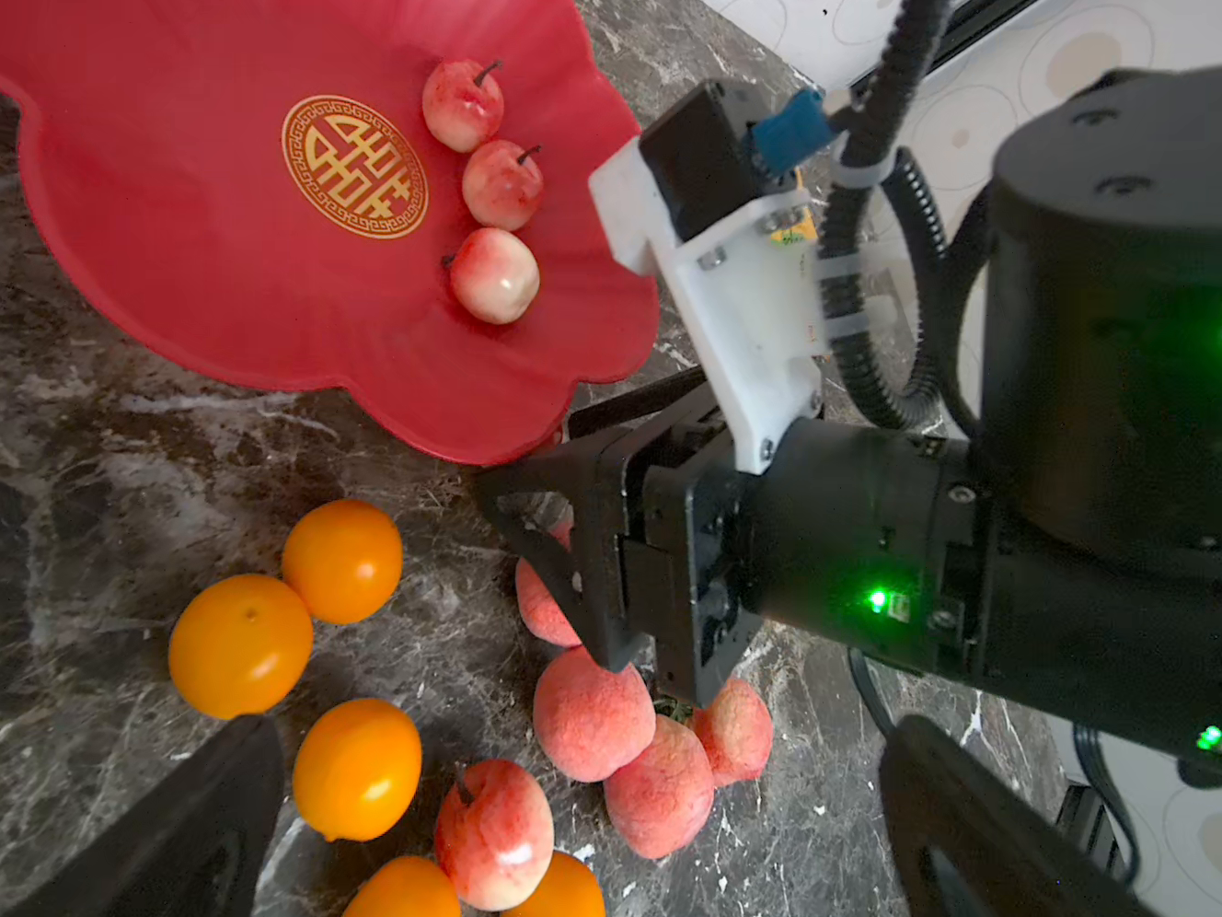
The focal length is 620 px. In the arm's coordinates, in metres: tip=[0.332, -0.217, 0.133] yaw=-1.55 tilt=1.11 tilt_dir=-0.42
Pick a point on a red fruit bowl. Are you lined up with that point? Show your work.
Red fruit bowl: pixel (162, 39)
Where the gripper would land if lowered straight down: (337, 747)
Offset right in the image ≈ -0.091 m
Offset up in the image ≈ 0.199 m
Image right, in the arm's axes = (cos(yaw), sin(yaw)) = (cos(-1.55), sin(-1.55)) = (0.021, -1.000)
Image up, in the arm's axes = (-sin(yaw), cos(yaw)) = (1.000, 0.021)
Move = offset right × image right + offset up × image up = -0.091 × (0.021, -1.000) + 0.199 × (1.000, 0.021) = (0.197, 0.095) m
Target = tip + move = (0.332, -0.217) + (0.197, 0.095) = (0.529, -0.122) m
Length of the move = √(0.197² + 0.095²) = 0.219 m
Lined up (within 0.02 m)? 0.219 ≥ 0.02, so no
